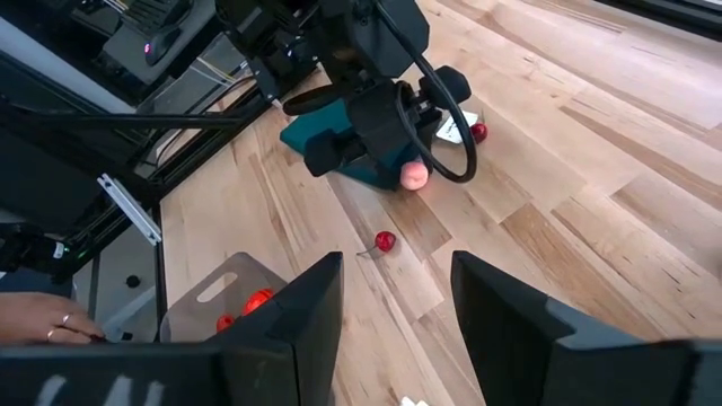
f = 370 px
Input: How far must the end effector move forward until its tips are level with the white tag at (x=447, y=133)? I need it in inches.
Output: 14.2 in
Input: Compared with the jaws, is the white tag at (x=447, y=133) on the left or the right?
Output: right
